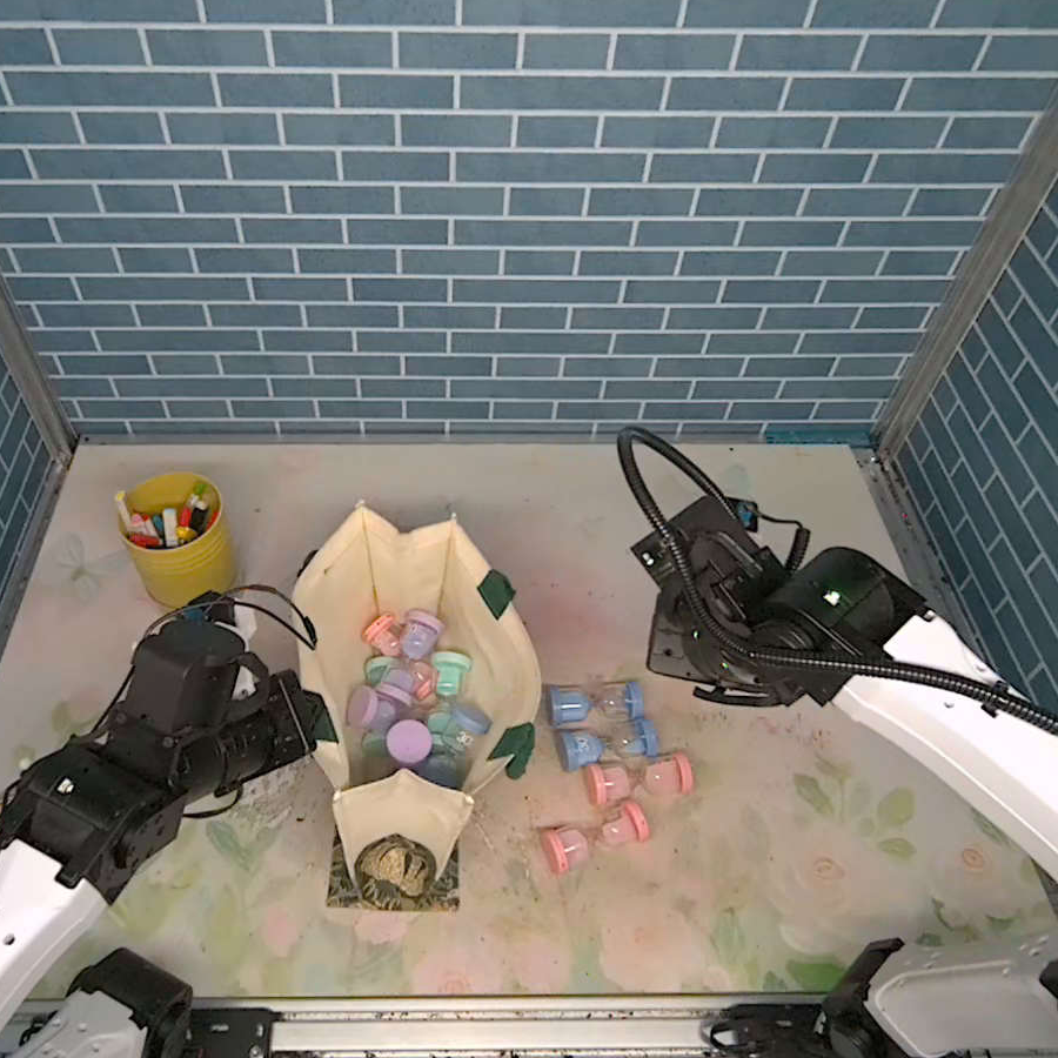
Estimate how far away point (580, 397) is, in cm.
122.2
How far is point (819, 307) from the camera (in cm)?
110.6
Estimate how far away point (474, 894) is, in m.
0.84
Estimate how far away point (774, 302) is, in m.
1.09
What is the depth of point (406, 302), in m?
1.10
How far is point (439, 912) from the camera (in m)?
0.83
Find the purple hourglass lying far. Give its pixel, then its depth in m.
(424, 628), 0.946 m
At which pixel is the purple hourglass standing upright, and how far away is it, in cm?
(408, 741), 83.7 cm
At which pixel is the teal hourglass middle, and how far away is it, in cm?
(452, 664), 91.8 cm
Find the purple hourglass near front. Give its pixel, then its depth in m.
(366, 705), 0.874 m
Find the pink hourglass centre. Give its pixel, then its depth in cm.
(379, 631), 96.1 cm
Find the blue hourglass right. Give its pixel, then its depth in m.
(575, 747), 0.899 m
